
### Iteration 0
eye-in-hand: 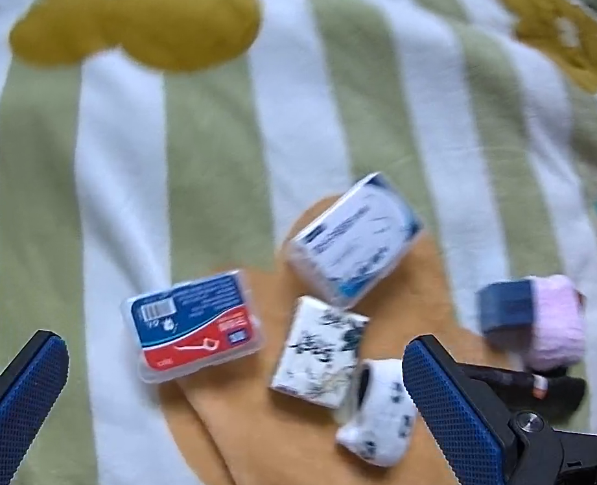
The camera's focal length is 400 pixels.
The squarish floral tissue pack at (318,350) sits 23.8 cm from the camera.
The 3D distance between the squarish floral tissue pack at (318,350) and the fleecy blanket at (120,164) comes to 18.3 cm.

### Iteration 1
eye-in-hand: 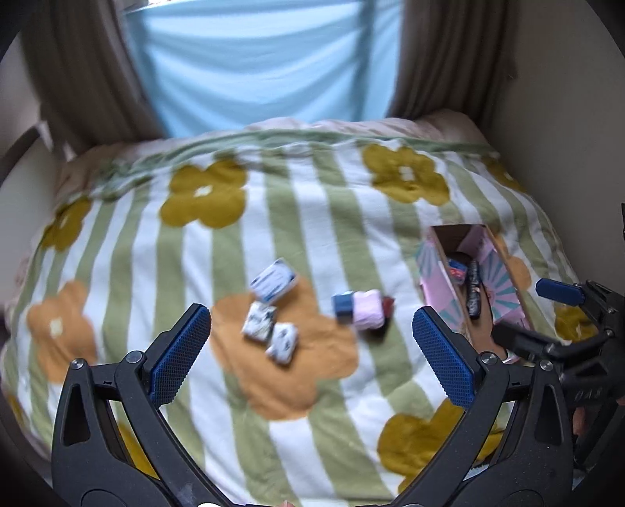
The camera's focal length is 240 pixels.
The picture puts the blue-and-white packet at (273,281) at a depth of 44.5 cm.
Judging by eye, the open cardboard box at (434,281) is 42.4 cm from the camera.
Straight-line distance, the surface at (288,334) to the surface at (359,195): 35.7 cm.

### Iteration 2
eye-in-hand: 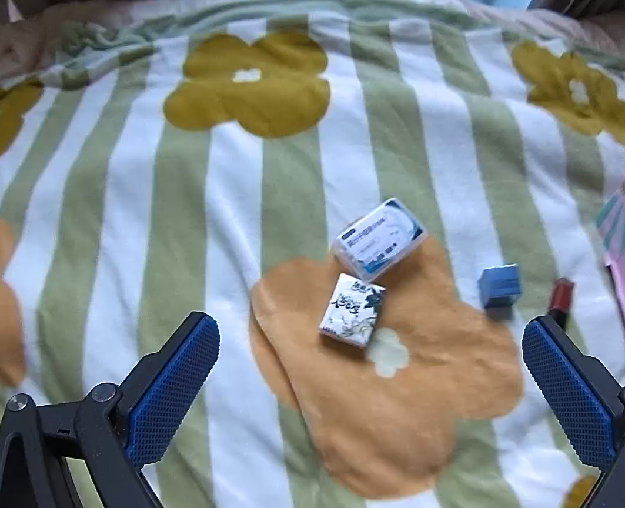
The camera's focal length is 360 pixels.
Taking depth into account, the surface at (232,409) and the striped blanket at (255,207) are 21.8 cm apart.
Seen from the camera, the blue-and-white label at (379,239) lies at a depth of 36.2 cm.
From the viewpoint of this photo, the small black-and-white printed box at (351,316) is 34.0 cm away.
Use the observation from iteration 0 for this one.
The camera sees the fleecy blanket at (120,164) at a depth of 25.7 cm.
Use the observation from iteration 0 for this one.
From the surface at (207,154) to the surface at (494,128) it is 27.4 cm.
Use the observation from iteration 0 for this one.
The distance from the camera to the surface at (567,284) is 27.7 cm.
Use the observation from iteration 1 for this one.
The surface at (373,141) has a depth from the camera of 70.0 cm.
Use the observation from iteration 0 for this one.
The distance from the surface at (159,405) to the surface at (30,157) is 19.8 cm.
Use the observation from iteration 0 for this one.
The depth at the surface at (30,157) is 23.9 cm.
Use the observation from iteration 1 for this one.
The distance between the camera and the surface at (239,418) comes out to 30.9 cm.
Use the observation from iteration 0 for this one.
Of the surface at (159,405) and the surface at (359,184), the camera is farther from the surface at (359,184).
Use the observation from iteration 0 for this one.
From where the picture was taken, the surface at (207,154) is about 27.6 cm away.
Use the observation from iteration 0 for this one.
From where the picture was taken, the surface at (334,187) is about 29.4 cm away.
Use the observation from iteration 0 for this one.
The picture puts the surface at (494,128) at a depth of 34.8 cm.
